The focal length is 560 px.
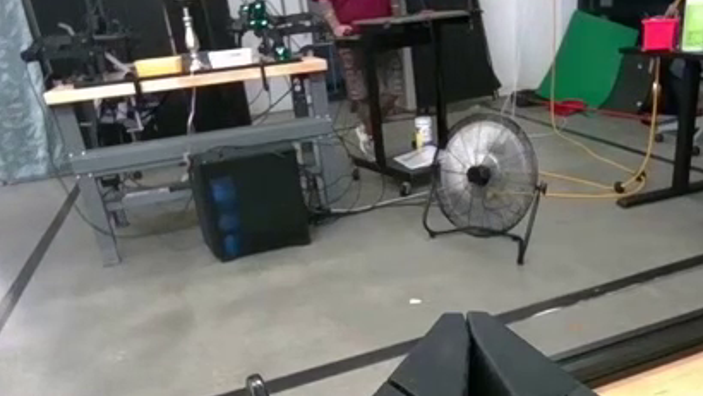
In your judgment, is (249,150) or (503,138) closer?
(503,138)

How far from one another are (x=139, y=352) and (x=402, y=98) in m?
2.60

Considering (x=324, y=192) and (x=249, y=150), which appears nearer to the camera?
(x=249, y=150)

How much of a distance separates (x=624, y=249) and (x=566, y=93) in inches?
107.41

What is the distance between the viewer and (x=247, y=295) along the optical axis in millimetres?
2273

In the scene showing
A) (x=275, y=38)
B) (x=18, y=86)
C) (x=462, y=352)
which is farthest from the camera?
(x=18, y=86)

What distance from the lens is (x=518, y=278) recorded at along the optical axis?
2104 mm

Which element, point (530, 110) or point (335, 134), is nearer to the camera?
point (335, 134)

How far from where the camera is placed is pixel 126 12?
10.720 ft

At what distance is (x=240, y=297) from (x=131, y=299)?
48.1 centimetres

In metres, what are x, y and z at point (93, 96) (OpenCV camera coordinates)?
(-1.014, -0.396, 2.345)

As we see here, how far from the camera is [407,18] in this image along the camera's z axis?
2.98 metres

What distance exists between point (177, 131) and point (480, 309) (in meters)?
1.80

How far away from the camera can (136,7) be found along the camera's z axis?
3266mm

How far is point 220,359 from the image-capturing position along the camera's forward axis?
1872 mm

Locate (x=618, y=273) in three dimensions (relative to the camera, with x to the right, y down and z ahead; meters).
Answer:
(1.026, 0.287, 2.023)

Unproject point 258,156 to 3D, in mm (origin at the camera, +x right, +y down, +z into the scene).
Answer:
(-399, -175, 2496)

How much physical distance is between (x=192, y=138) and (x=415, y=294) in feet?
3.99

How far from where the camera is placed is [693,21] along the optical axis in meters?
2.17

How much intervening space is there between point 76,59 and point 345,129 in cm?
164.3

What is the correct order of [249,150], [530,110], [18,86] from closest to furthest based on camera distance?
[249,150]
[18,86]
[530,110]

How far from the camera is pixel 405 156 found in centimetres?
342.9

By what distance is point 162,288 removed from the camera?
2.42 meters
